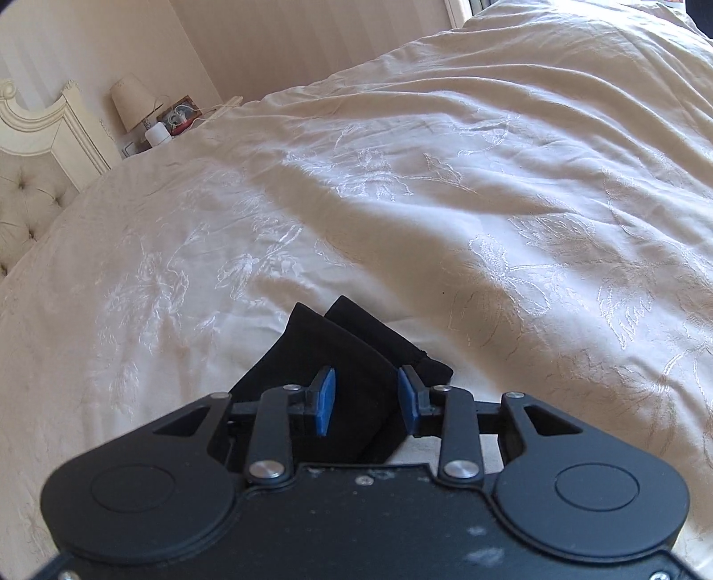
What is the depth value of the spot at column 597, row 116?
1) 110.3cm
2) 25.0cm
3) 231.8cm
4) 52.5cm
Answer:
2)
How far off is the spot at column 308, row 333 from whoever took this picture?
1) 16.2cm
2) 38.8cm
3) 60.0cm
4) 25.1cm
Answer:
1)
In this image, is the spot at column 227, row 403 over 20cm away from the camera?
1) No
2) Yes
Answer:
1)
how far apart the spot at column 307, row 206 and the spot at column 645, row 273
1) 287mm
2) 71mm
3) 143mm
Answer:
1)
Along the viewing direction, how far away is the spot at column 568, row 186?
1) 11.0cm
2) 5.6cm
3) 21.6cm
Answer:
3)
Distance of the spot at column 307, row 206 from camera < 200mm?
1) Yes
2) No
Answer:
2)
